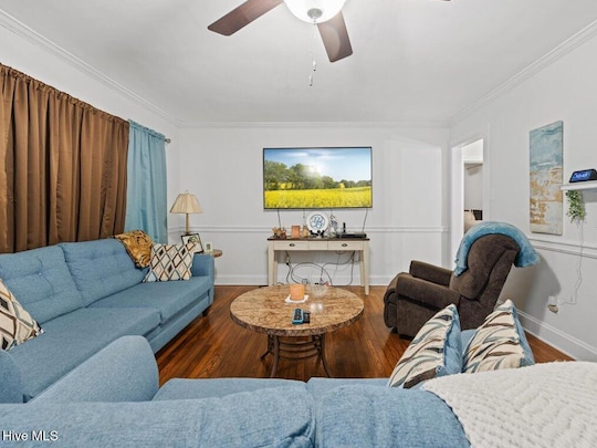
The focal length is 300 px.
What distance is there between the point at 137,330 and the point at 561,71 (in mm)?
3673

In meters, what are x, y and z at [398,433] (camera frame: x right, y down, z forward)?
(0.13, 0.27, 0.39)

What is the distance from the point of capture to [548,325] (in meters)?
2.46

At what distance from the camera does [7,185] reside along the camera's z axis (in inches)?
84.0

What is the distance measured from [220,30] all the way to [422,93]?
2428mm

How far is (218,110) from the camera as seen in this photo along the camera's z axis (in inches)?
153

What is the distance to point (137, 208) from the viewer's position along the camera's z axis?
353 cm

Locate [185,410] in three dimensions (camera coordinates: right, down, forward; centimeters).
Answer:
(-17, 27, 45)

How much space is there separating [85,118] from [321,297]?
8.51 feet

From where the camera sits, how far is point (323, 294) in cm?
233

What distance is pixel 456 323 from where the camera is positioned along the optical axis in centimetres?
104

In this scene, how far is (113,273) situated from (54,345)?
3.57ft

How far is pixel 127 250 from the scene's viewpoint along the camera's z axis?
9.40ft

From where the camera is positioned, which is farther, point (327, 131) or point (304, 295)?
point (327, 131)

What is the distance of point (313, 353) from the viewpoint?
2.37 m

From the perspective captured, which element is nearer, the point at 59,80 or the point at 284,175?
the point at 59,80

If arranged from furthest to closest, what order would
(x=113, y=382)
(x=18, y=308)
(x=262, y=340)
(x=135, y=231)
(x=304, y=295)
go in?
1. (x=135, y=231)
2. (x=262, y=340)
3. (x=304, y=295)
4. (x=18, y=308)
5. (x=113, y=382)

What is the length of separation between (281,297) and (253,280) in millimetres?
2364

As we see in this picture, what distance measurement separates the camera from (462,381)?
1.66 ft

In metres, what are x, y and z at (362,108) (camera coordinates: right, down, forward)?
(0.82, -1.46, 3.78)

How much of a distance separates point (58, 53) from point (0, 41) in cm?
42

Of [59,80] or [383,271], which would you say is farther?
[383,271]

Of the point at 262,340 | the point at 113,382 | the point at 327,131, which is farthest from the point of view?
the point at 327,131
